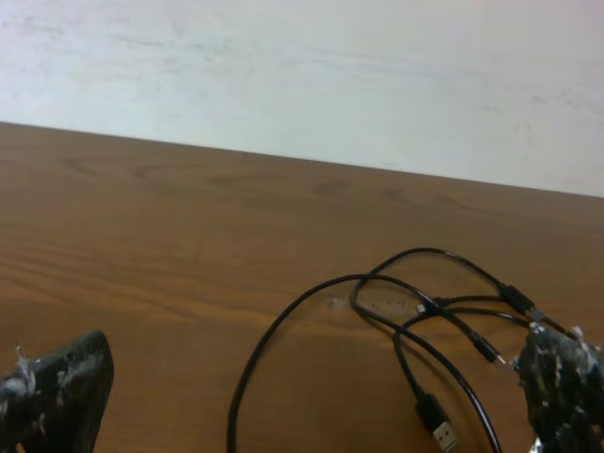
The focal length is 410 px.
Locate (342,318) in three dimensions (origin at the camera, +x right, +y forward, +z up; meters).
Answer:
(0.034, 0.337, -0.076)

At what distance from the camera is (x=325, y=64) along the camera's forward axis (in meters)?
0.527

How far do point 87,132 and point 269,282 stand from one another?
42.0 cm

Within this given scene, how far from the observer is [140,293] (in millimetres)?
340

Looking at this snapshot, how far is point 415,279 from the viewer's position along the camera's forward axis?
1.278ft

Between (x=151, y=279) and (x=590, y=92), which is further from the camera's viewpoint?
(x=590, y=92)

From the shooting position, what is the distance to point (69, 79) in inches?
22.28

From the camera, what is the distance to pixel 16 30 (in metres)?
0.538

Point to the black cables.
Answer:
(273,329)

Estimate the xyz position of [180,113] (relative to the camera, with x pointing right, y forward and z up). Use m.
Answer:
(-0.171, 0.576, 0.159)

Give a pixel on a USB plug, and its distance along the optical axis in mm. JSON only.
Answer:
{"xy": [439, 429], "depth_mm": 253}

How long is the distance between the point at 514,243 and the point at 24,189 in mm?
559

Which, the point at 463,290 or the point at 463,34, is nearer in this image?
the point at 463,290

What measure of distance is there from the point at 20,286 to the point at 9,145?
312 mm

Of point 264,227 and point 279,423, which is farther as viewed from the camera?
point 264,227

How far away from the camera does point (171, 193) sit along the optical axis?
483 mm

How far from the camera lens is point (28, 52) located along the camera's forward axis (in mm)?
551

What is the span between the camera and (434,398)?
0.271m

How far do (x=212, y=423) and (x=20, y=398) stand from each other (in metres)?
0.209
